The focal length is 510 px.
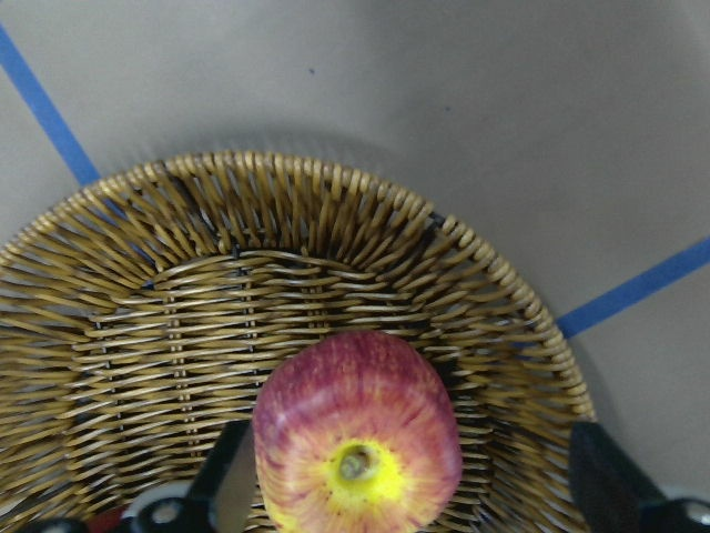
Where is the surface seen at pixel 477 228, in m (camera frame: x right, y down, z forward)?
(0.046, -0.014, 0.199)

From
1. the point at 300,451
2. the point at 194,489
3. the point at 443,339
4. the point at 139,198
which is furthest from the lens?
the point at 443,339

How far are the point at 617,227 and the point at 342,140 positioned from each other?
0.111m

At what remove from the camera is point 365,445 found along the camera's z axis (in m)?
0.155

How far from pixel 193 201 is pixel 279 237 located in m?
0.033

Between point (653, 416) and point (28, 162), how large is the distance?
27.1 cm

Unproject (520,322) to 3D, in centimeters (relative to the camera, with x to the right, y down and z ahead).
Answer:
(5.6, 2.0, 17.9)

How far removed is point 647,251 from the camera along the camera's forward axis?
198mm

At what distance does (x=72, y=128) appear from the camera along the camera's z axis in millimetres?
196

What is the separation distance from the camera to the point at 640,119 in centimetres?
19.0

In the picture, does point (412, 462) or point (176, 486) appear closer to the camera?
point (412, 462)

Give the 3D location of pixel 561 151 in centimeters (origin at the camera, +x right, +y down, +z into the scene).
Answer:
(7.6, -4.3, 19.3)

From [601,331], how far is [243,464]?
148mm

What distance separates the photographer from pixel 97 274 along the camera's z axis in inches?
7.62

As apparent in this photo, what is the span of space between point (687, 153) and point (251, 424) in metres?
0.182

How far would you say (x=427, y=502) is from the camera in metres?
0.162

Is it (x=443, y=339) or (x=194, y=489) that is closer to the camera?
(x=194, y=489)

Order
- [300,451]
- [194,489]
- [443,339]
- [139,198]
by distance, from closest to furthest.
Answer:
[194,489]
[300,451]
[139,198]
[443,339]

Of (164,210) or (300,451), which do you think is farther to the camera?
(164,210)

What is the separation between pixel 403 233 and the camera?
18.1 centimetres

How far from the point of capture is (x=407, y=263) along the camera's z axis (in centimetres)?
19.0

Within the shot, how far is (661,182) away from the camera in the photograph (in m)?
0.194

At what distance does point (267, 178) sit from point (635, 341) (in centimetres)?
15.7
